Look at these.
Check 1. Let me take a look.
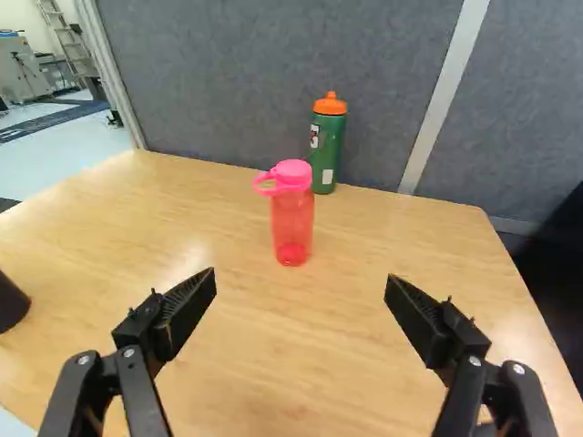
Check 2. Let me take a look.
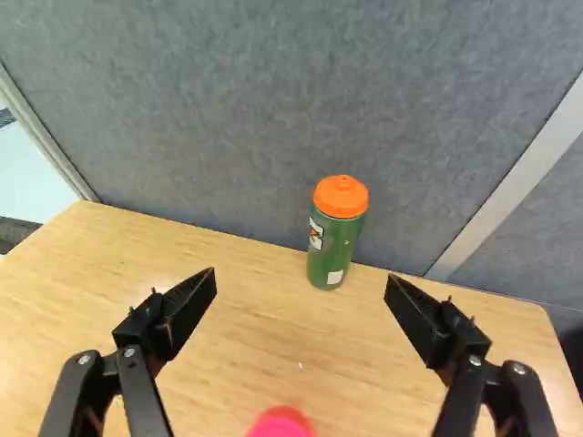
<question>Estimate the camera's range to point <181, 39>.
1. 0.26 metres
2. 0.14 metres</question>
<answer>1. 0.26 metres</answer>
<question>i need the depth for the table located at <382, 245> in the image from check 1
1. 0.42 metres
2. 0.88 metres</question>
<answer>1. 0.42 metres</answer>
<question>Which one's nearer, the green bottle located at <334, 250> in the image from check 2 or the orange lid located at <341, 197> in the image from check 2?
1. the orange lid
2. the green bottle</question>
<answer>1. the orange lid</answer>
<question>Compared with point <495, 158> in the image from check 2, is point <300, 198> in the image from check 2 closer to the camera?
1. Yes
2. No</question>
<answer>2. No</answer>
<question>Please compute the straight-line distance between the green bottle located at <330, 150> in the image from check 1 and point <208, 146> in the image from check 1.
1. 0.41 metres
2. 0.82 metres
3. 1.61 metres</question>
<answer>1. 0.41 metres</answer>
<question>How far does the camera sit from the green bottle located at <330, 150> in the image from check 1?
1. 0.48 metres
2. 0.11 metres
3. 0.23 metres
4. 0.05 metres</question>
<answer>1. 0.48 metres</answer>
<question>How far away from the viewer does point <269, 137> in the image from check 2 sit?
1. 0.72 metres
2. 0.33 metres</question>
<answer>2. 0.33 metres</answer>
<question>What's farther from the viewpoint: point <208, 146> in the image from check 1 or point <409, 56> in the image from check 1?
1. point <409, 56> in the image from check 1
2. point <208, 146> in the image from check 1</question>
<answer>2. point <208, 146> in the image from check 1</answer>
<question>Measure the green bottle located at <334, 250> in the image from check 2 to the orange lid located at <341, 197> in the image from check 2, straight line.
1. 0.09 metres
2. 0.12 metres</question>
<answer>1. 0.09 metres</answer>
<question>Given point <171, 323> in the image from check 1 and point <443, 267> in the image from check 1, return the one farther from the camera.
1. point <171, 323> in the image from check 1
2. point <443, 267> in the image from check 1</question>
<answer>2. point <443, 267> in the image from check 1</answer>
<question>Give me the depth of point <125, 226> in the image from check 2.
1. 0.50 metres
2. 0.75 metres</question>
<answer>1. 0.50 metres</answer>
